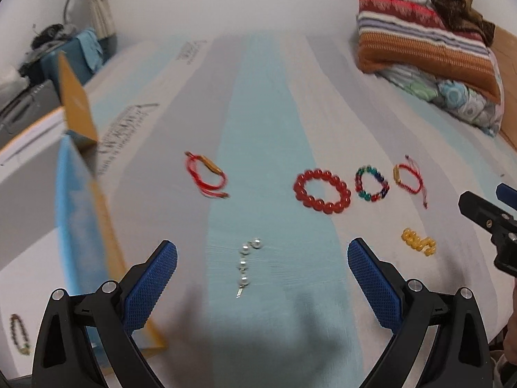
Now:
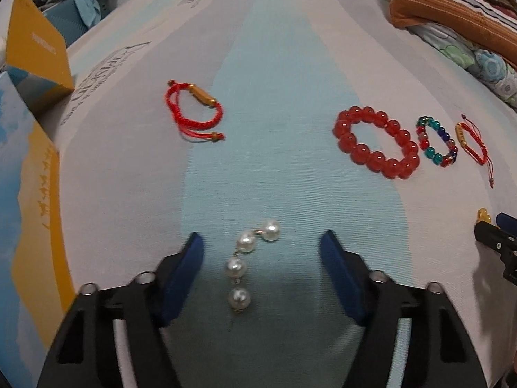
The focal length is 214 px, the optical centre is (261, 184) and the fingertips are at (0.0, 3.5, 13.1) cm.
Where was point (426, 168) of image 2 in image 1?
[356, 204]
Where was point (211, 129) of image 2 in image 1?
[220, 190]
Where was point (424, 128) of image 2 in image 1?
[360, 176]
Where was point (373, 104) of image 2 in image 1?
[324, 163]
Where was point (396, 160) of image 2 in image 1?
[332, 203]
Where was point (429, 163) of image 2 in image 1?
[361, 200]
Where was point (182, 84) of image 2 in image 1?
[197, 156]
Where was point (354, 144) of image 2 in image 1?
[304, 195]
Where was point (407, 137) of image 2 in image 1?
[343, 186]
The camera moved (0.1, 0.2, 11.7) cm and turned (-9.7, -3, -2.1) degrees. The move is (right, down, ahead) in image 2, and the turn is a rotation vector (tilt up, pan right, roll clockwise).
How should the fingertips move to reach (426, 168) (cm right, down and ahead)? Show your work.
Same point in image 1: (356, 204)
Lens distortion: too large to triangulate
Estimated depth ≈ 14.4 cm
Right of the camera ≈ 14.3 cm
Down from the camera ≈ -1.4 cm
From the fingertips = (right, down, depth) - fingertips = (14.3, -1.4, 14.4) - (0.0, 3.5, 13.1) = (14.3, -4.9, 1.3) cm
Between the fingers? no
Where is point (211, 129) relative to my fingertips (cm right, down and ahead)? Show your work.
Same point in image 1: (220, 190)
Lens distortion: too large to triangulate
Estimated depth ≈ 15.8 cm
Right of the camera ≈ -3.9 cm
Down from the camera ≈ -4.3 cm
From the fingertips = (right, down, depth) - fingertips = (-3.9, -4.3, 15.8) - (0.0, 3.5, 13.1) = (-3.9, -7.8, 2.7) cm
Between the fingers? no
